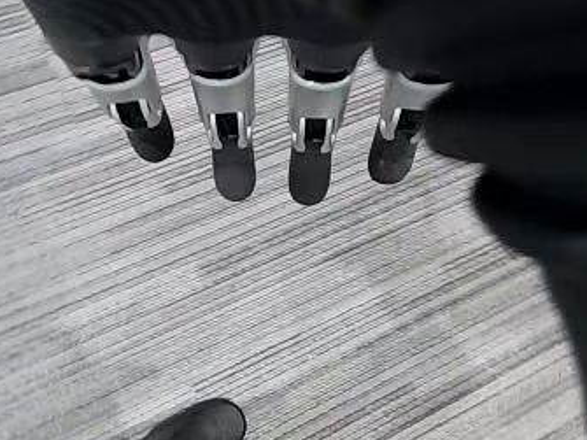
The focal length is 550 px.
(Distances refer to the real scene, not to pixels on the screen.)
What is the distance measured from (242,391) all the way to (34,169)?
0.320 meters

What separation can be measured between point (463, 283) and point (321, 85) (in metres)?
0.540

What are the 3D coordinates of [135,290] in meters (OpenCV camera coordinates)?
(-0.164, 0.074, 0.565)

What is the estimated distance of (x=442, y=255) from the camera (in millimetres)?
635

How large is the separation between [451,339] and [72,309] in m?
0.410

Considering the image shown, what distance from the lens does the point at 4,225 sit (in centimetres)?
55.9

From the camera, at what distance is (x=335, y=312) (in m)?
0.593

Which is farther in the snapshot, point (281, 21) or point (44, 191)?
point (44, 191)

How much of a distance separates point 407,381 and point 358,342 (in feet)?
0.226

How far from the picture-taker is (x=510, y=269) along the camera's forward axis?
649 mm

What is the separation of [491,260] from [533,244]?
2.030ft

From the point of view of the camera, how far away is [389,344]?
59.8cm

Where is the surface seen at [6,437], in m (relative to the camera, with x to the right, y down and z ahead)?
(-0.276, 0.209, 0.512)

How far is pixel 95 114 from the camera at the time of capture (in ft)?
1.974

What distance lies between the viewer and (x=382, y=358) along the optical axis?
1.945ft

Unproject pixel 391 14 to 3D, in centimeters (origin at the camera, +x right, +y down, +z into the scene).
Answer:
(1.1, -2.3, 6.3)

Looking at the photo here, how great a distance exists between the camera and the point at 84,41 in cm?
10.1

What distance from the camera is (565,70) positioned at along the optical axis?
53 millimetres

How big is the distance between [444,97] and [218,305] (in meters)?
0.524

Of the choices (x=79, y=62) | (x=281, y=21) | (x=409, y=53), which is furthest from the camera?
(x=79, y=62)

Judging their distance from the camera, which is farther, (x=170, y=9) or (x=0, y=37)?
(x=0, y=37)

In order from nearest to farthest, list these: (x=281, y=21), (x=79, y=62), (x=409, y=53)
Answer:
(x=409, y=53), (x=281, y=21), (x=79, y=62)

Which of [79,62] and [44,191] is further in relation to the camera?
[44,191]
